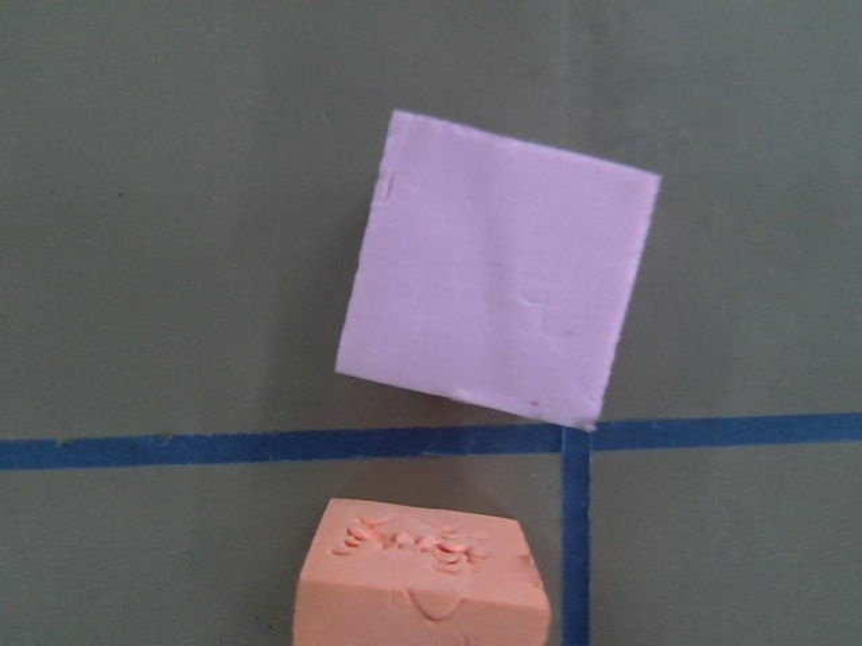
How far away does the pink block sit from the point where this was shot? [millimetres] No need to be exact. 142 millimeters
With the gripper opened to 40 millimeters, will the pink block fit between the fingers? No
